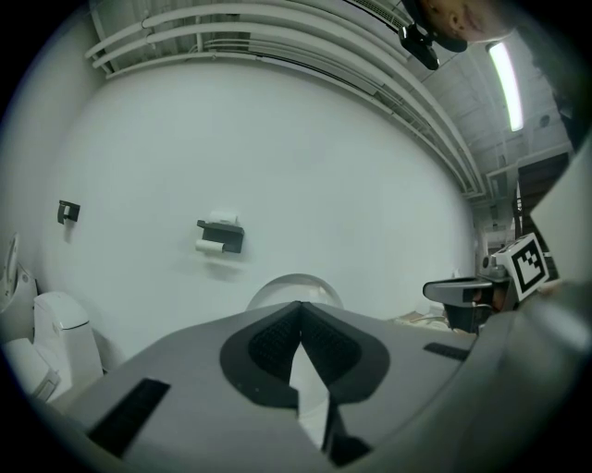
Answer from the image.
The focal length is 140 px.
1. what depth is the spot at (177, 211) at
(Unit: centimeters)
48.3 cm
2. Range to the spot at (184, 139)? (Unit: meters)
0.506 m
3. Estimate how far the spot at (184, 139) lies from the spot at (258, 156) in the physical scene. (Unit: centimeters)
41.2 cm
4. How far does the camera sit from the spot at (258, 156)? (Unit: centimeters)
61.8 cm
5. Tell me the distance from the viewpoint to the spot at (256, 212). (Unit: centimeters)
58.9 cm
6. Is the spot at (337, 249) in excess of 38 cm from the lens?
yes
